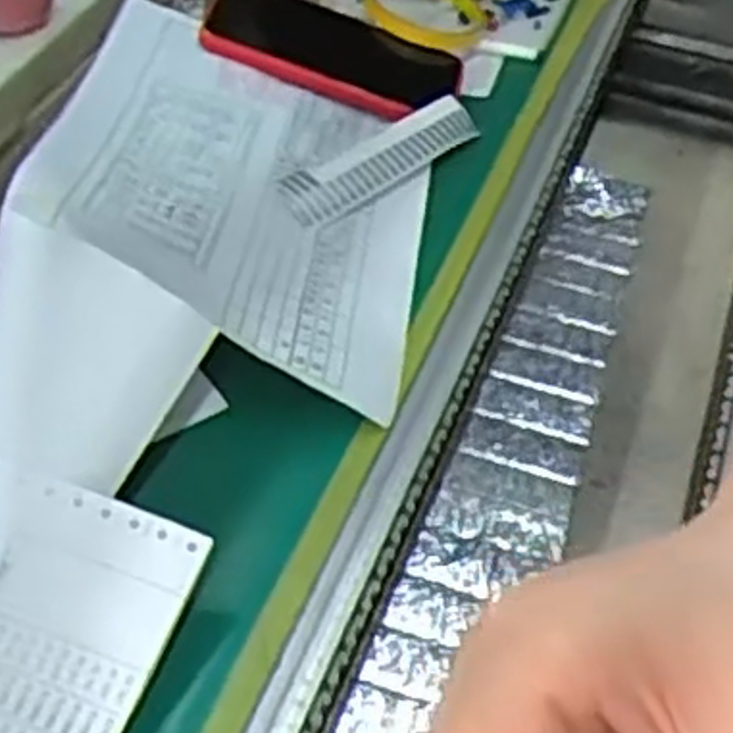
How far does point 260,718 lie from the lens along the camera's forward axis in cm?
44.8

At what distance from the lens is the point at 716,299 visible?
0.814 m

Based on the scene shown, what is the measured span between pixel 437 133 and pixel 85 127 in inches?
8.22

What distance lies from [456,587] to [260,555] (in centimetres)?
15.6

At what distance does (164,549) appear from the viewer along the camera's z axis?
46.5cm

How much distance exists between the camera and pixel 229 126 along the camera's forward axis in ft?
2.196

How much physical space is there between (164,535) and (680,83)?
66.3 cm

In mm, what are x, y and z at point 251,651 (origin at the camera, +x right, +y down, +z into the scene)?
(-45, 110, 460)

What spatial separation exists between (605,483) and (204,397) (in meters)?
0.257

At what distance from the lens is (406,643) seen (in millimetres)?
597

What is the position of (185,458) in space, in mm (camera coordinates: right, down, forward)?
(-82, 42, 537)

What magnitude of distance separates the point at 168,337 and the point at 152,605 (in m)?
0.122

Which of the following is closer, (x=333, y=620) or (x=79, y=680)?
(x=79, y=680)

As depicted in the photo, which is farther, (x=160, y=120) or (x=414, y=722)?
(x=160, y=120)

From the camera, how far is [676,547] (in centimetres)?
22.2

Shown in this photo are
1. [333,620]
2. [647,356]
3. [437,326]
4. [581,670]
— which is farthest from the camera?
[647,356]

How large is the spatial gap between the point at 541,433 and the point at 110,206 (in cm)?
28.8

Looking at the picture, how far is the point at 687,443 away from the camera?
73.4 centimetres

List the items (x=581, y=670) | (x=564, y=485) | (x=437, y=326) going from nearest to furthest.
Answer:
(x=581, y=670) < (x=437, y=326) < (x=564, y=485)

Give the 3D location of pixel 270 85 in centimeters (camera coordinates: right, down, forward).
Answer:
(-5.7, -16.6, 69.6)

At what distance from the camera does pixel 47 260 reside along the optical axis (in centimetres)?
52.2

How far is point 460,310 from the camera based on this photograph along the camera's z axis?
0.617m

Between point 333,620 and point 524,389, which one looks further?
point 524,389
